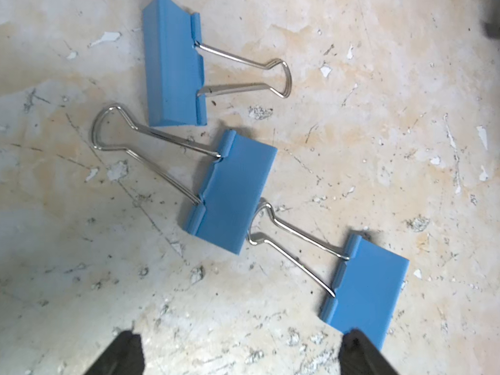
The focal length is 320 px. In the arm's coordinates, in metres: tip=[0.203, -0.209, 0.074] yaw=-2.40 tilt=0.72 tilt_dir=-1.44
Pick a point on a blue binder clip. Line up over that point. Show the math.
Blue binder clip: pixel (179, 93)
Going straight down, the gripper lands at: (185, 289)
Gap right in the picture ≈ -0.009 m
Gap up in the picture ≈ 0.083 m
Picture right, in the arm's axes = (cos(yaw), sin(yaw)) = (cos(-2.40), sin(-2.40)) = (-0.737, -0.675)
Picture up, in the arm's axes = (-sin(yaw), cos(yaw)) = (0.675, -0.737)
Move = gap right * picture right + gap up * picture up = -0.009 * (-0.737, -0.675) + 0.083 * (0.675, -0.737) = (0.063, -0.055) m
Target = tip + move = (0.203, -0.209) + (0.063, -0.055) = (0.266, -0.264) m
Length of the move = sqrt(0.063^2 + (-0.055)^2) = 0.084 m
Lined up before moving (within 0.02 m)? 0.084 >= 0.02, so no
